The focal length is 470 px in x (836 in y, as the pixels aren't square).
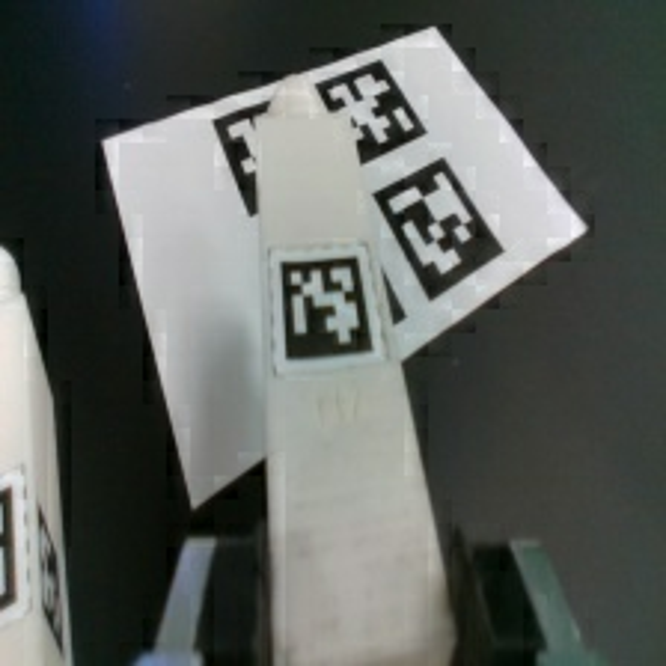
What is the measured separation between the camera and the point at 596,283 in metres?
0.232

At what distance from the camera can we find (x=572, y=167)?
0.273m

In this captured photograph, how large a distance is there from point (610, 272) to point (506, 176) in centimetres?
5.9

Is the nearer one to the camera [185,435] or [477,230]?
[185,435]

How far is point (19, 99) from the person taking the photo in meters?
0.242

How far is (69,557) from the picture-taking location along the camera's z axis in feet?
0.487

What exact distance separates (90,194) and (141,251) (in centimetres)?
3.4

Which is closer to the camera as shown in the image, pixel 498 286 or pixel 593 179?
pixel 498 286

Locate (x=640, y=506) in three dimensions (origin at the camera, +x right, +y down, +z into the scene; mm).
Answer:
(116, 39, 181)

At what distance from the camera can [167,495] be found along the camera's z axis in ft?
0.528

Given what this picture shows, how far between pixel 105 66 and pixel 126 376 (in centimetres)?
13.2

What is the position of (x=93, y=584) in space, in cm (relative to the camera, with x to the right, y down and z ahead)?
(-7.6, 4.5, 14.6)

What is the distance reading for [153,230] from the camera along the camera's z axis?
21.2cm

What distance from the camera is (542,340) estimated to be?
0.212 metres

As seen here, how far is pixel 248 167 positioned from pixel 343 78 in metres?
0.077

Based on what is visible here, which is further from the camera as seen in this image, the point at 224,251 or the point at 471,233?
the point at 471,233

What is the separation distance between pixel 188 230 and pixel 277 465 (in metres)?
0.141

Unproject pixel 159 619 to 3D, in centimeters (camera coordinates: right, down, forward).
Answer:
(-5.5, 5.0, 14.4)

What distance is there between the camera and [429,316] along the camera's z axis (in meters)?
0.210

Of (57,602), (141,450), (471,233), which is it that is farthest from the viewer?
(471,233)

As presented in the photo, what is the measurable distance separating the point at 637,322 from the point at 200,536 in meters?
0.204

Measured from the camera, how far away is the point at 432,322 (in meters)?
0.208

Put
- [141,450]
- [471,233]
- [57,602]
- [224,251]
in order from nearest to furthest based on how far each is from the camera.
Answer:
[57,602] → [141,450] → [224,251] → [471,233]
